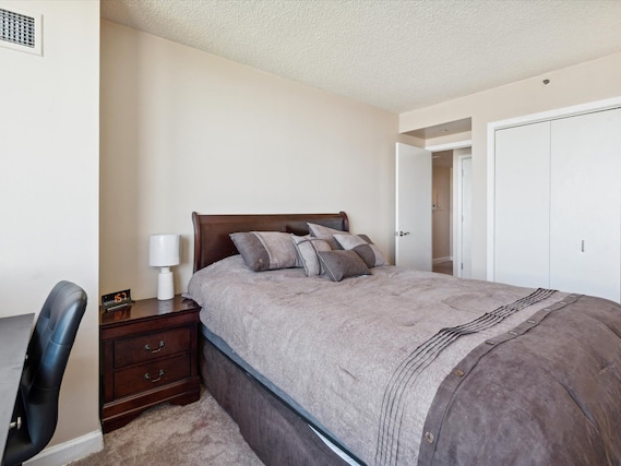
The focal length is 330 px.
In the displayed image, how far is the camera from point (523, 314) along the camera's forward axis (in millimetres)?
1496

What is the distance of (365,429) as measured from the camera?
1021 millimetres

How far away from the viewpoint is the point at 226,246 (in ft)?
8.99

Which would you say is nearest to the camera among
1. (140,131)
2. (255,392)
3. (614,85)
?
(255,392)

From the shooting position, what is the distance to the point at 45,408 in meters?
1.05

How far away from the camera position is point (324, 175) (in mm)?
3605

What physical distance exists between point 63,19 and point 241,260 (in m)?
1.74

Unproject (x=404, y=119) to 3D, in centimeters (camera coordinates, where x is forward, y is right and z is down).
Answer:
(446, 129, -155)

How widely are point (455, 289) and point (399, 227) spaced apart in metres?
2.11

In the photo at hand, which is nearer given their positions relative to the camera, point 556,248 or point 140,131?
point 140,131

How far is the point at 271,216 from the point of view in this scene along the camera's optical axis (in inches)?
120

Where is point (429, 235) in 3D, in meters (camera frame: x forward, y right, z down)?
(4.61, 1.69, 0.03)

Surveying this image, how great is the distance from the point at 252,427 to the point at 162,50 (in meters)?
2.69

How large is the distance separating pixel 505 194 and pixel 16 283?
4.19 m

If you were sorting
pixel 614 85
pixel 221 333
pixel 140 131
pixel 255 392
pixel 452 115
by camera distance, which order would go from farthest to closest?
pixel 452 115, pixel 614 85, pixel 140 131, pixel 221 333, pixel 255 392

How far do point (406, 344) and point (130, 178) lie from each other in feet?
7.21

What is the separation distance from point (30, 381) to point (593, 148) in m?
4.31

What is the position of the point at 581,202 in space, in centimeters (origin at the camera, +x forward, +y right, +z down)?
(314, 262, -30)

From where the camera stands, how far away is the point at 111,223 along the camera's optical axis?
90.4 inches

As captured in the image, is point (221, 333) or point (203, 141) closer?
point (221, 333)

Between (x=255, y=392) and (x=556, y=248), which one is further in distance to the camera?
(x=556, y=248)

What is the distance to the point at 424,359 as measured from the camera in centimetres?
106

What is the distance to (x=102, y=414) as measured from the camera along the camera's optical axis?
187 centimetres
